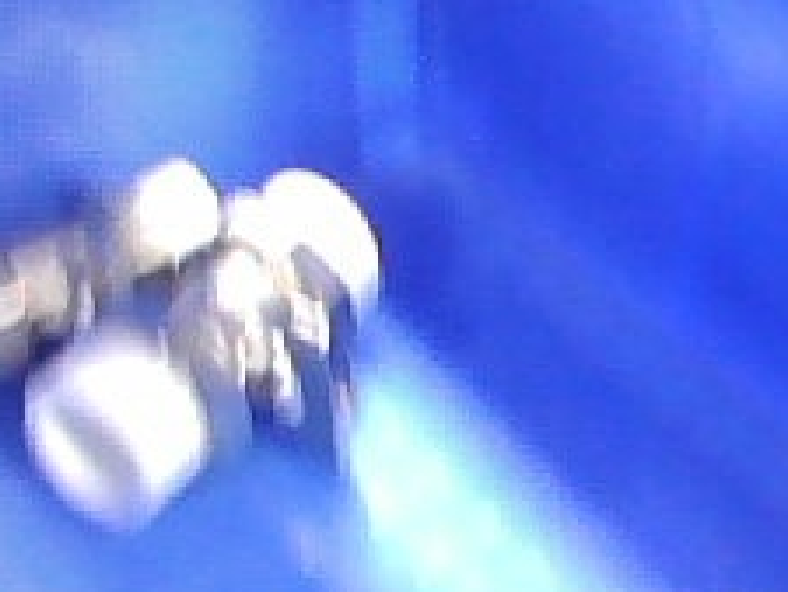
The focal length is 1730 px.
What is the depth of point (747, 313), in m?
0.457
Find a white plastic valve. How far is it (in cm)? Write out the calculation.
Position in the image: (117, 415)
Endpoints: (49, 482), (182, 373)
Apparent span = √((182 - 49)² + (482 - 373)²) = 172 px
Actual span ≈ 4.2 cm
Depth = focal length × actual span / apparent span = 1730 × 4.2 / 172 = 42.2 cm
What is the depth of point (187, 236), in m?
0.472
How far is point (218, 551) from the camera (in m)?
0.415
